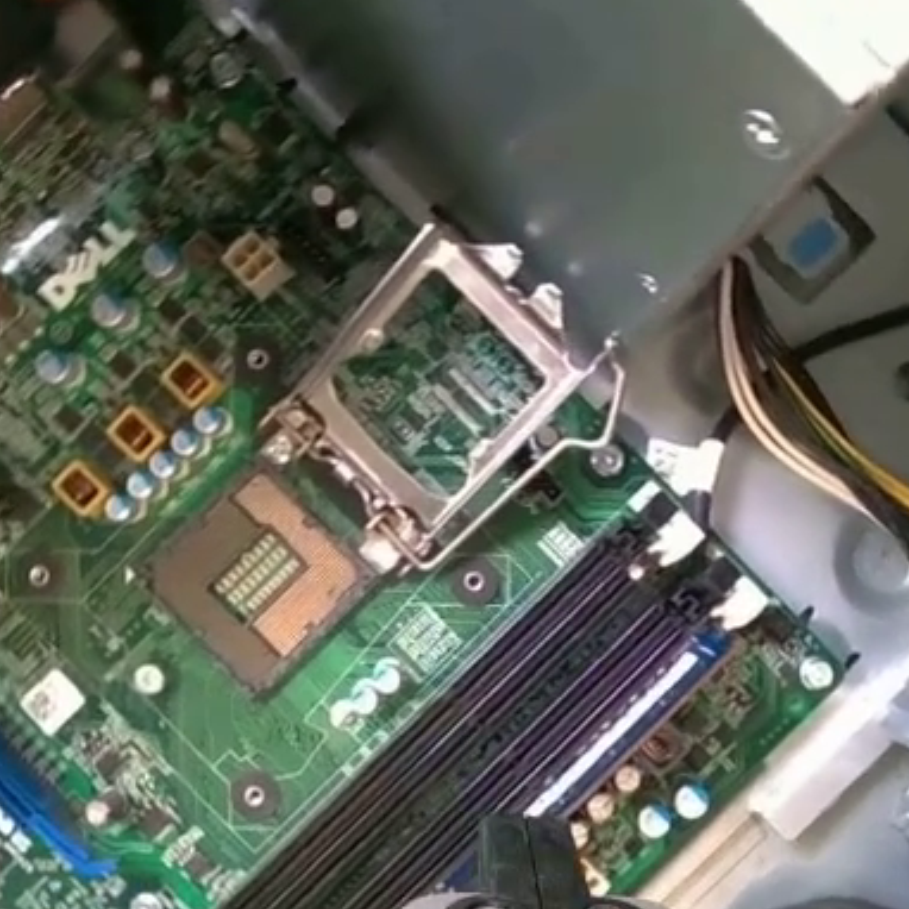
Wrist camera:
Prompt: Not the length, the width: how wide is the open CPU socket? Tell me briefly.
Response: Edge to edge, the open CPU socket spans 40 mm.

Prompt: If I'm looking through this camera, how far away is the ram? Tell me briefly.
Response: The ram appears at a camera distance of 213 mm.

